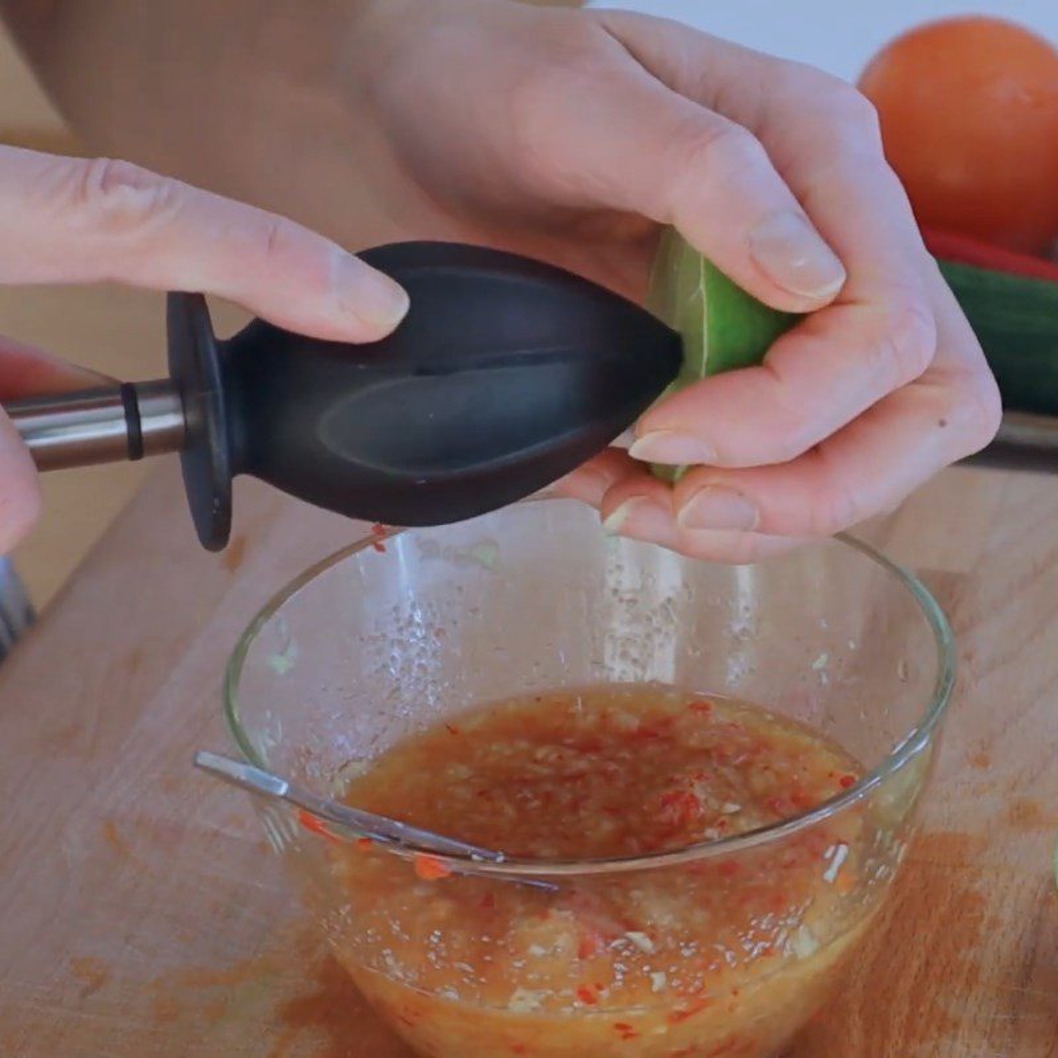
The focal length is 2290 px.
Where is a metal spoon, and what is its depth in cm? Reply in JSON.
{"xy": [337, 812], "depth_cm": 41.3}
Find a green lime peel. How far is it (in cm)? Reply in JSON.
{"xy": [708, 319], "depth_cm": 44.3}
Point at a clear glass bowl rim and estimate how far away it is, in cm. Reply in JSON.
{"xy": [652, 858], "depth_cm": 39.4}
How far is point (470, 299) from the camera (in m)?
0.419
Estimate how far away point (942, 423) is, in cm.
46.8
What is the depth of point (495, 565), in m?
0.524
